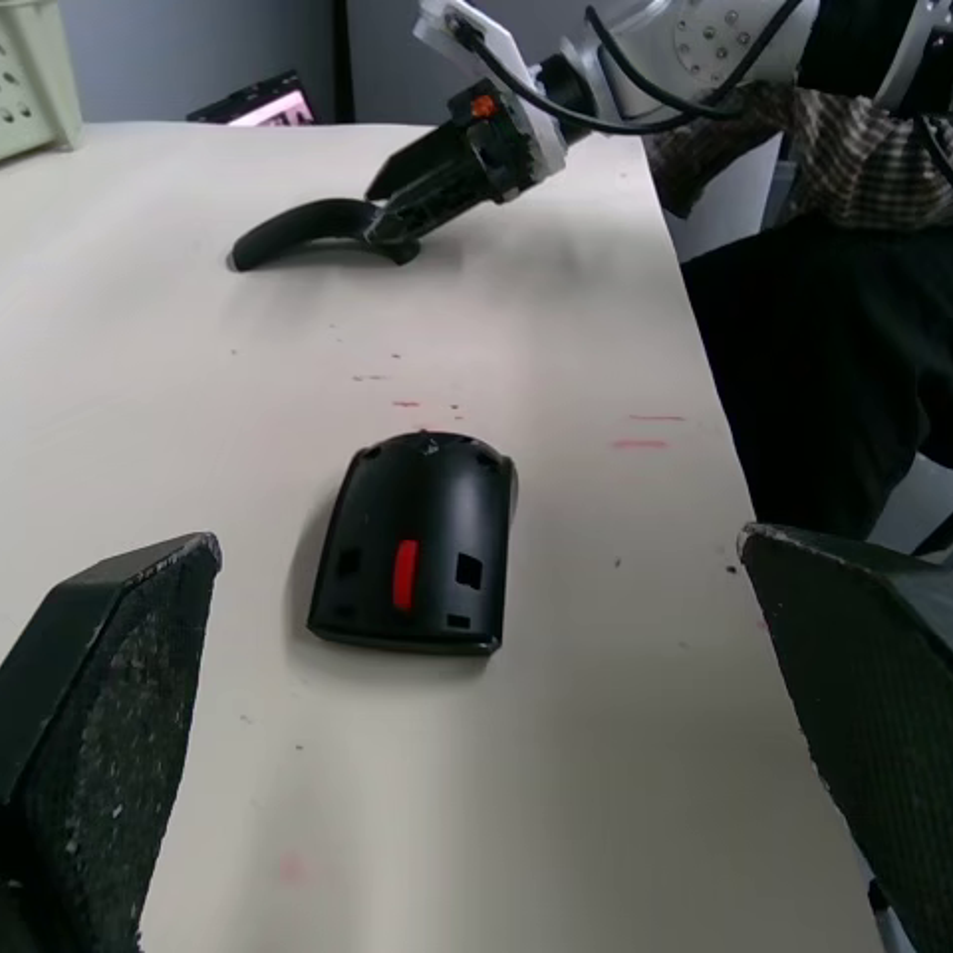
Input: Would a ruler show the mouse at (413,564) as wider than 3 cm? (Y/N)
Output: Y
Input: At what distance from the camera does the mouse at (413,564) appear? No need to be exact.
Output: about 23 cm
